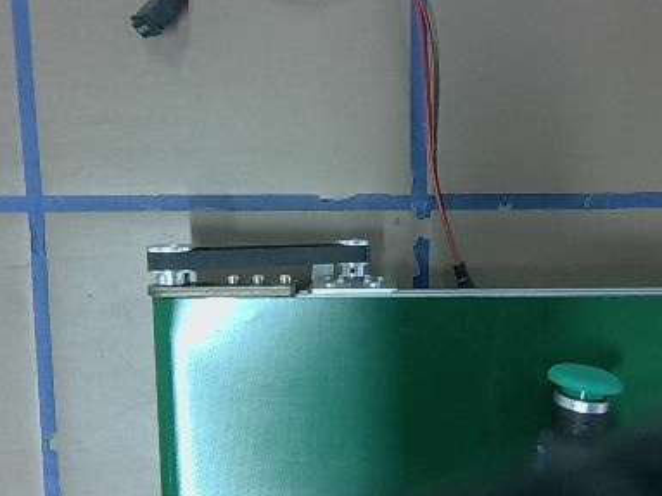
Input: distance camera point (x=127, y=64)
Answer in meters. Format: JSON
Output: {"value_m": 0.499}
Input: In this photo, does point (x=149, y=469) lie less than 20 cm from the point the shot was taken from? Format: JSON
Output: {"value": false}
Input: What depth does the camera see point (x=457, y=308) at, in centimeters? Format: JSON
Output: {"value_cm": 43.0}
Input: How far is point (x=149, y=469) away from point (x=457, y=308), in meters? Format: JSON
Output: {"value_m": 0.236}
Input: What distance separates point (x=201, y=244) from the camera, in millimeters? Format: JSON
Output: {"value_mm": 506}
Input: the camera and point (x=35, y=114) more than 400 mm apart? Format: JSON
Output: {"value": true}
